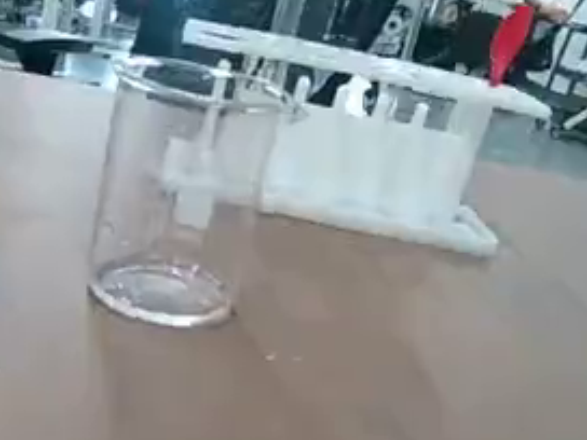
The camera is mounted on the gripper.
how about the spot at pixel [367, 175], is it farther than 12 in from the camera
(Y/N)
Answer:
Y
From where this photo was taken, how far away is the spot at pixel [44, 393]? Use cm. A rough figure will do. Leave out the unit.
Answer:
28
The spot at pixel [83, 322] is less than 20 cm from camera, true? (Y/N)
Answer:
N
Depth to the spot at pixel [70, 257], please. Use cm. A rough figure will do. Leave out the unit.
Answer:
40
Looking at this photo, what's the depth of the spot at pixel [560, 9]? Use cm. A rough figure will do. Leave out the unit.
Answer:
608
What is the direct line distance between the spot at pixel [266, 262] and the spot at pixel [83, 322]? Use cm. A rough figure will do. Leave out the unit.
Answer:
14
